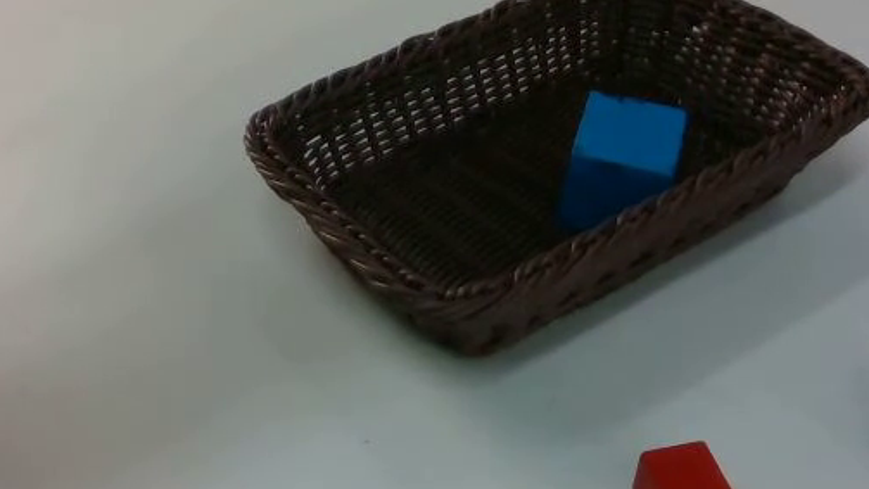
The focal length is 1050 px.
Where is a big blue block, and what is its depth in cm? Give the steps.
Pixel: (629, 139)
Edge pixels: (572, 158), (674, 180)
Apparent span = sqrt((674 - 572)^2 + (180 - 158)^2) = 104 px
Actual span ≈ 4.9 cm
Depth = focal length * actual span / apparent span = 1050 * 4.9 / 104 = 49.5 cm
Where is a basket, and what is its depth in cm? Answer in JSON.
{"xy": [422, 159], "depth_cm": 60.4}
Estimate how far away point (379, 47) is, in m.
0.708
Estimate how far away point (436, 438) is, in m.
0.491
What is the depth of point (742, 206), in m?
0.549
